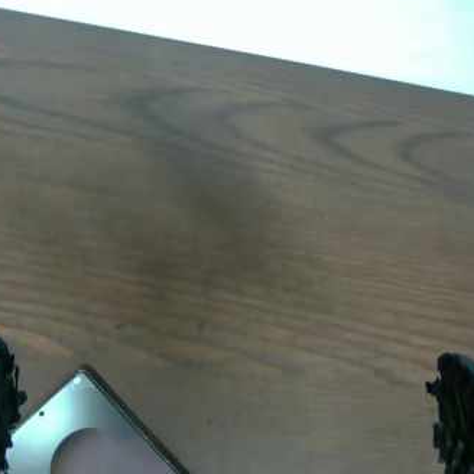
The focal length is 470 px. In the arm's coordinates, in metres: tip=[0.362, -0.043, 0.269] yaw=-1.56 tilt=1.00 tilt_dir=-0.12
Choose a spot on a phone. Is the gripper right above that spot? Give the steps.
Phone: at (83, 437)
Where the gripper would land: (160, 455)
Gap right in the image ≈ -0.053 m
Gap up in the image ≈ 0.010 m
Image right, in the arm's axes = (cos(yaw), sin(yaw)) = (cos(-1.56), sin(-1.56)) = (0.011, -1.000)
Image up, in the arm's axes = (-sin(yaw), cos(yaw)) = (1.000, 0.011)
Move = gap right × image right + gap up × image up = -0.053 × (0.011, -1.000) + 0.010 × (1.000, 0.011) = (0.009, 0.053) m
Goal = tip + move = (0.362, -0.043) + (0.009, 0.053) = (0.371, 0.010) m
Distance to move = √(0.009² + 0.053²) = 0.054 m
Lined up (within 0.02 m)? 0.054 ≥ 0.02, so no
